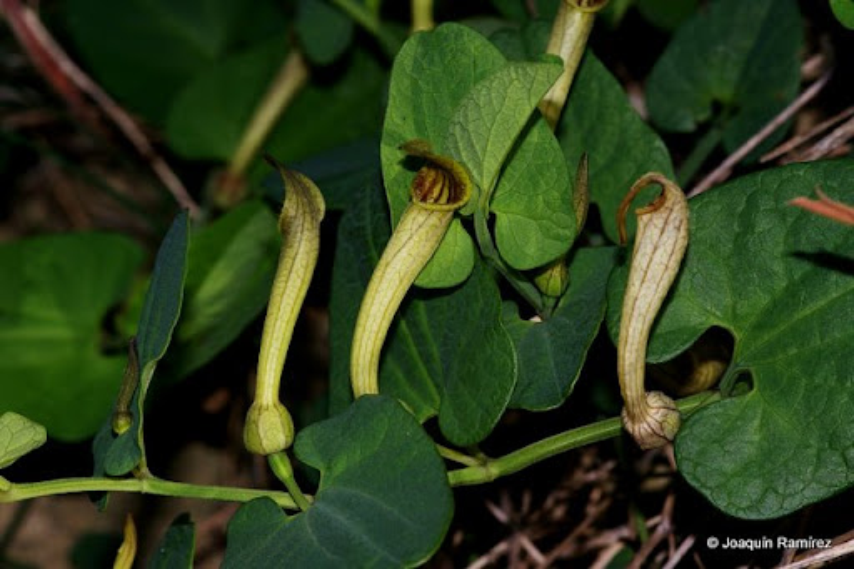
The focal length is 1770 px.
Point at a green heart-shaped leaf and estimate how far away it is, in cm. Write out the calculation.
Position in the image: (149, 347)
Edge pixels: (112, 474), (185, 211)
Size in the image = sqrt((185 - 112)^2 + (474 - 211)^2) = 273 px
True size ≈ 3.7 cm
Depth = focal length * true size / size in the image = 1770 * 3.7 / 273 = 24.0 cm
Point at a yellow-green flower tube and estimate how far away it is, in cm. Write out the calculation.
Position in the image: (284, 314)
Edge pixels: (264, 454), (304, 177)
Size in the image = sqrt((304 - 264)^2 + (454 - 177)^2) = 280 px
True size ≈ 3.7 cm
Depth = focal length * true size / size in the image = 1770 * 3.7 / 280 = 23.4 cm
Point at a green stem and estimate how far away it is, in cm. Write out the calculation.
Position in the image: (557, 446)
Edge pixels: (451, 483), (718, 396)
Size in the image = sqrt((718 - 451)^2 + (483 - 396)^2) = 281 px
True size ≈ 3.8 cm
Depth = focal length * true size / size in the image = 1770 * 3.8 / 281 = 23.9 cm
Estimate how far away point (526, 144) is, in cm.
23.5
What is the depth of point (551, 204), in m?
0.234
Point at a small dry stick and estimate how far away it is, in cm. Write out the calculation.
Position in the image: (759, 135)
Edge pixels: (688, 196), (831, 74)
Size in the image = sqrt((831 - 688)^2 + (196 - 74)^2) = 188 px
True size ≈ 3.0 cm
Depth = focal length * true size / size in the image = 1770 * 3.0 / 188 = 28.2 cm
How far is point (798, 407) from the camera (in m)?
0.224
